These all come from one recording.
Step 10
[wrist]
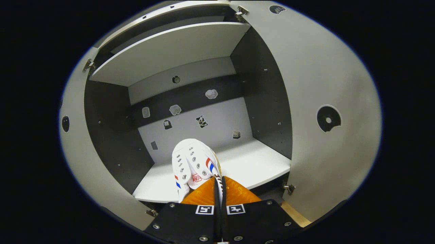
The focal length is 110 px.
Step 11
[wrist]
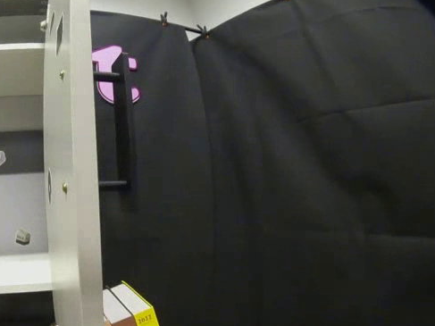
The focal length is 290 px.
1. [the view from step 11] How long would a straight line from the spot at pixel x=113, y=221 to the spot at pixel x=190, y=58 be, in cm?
Roughly 90.1 cm.
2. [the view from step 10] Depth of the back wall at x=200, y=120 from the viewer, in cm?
About 42.9 cm.
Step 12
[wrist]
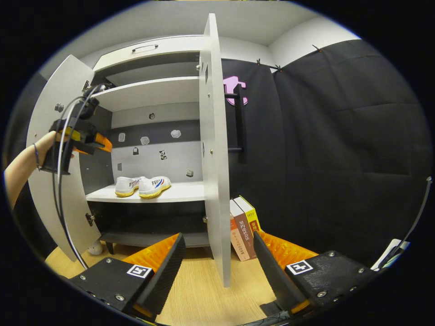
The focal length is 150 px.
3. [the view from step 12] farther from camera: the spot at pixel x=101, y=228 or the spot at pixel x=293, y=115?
The spot at pixel x=293, y=115 lies farther out.
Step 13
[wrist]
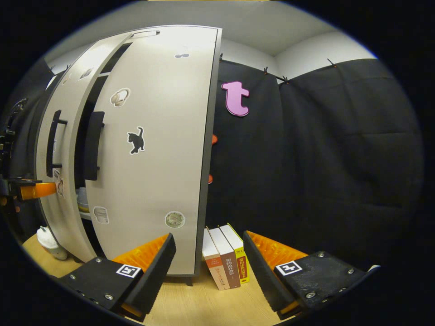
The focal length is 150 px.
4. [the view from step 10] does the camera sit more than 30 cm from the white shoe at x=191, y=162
no
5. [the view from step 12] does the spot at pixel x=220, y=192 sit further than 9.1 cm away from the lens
yes
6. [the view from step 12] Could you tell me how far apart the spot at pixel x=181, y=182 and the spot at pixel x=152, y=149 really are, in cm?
About 22.9 cm.
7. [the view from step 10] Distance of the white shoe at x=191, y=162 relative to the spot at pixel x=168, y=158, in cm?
Close to 35.9 cm.
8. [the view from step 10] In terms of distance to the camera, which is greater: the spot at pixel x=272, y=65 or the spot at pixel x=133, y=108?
That's the spot at pixel x=133, y=108.
